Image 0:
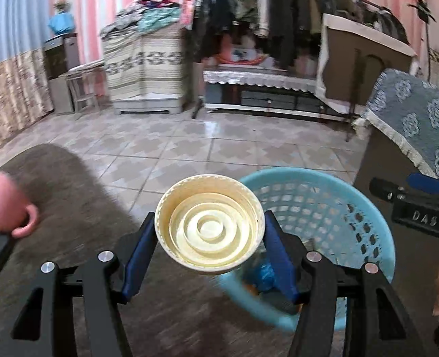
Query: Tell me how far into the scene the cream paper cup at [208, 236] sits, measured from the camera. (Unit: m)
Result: around 0.1 m
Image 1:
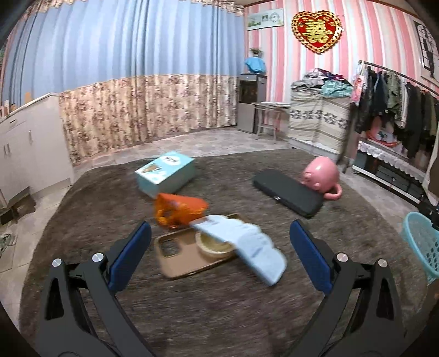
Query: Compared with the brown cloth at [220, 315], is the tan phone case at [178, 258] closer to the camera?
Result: nope
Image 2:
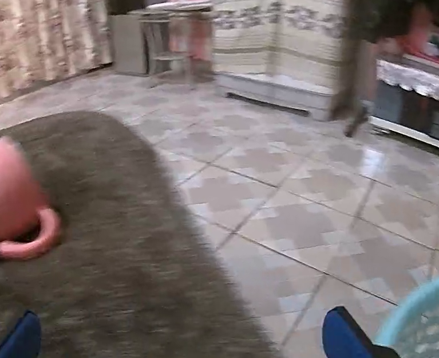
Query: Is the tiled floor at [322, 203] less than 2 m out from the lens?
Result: yep
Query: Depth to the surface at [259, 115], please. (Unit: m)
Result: around 1.9 m
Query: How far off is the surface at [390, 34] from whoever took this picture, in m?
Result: around 1.5 m
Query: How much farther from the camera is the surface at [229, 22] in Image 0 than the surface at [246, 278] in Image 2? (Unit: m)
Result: 0.4 m
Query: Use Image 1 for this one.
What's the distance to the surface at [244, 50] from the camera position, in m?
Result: around 2.5 m
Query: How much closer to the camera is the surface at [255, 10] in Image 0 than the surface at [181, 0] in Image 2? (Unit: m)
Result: 1.3 m
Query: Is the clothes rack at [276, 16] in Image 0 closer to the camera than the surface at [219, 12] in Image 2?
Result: yep
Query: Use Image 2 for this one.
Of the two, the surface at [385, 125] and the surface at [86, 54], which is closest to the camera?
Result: the surface at [385, 125]
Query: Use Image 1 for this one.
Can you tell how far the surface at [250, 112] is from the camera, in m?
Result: around 2.6 m
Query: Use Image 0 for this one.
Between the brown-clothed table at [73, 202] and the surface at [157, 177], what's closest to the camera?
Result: the brown-clothed table at [73, 202]
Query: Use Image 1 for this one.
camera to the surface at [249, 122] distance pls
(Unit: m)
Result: around 2.7 m
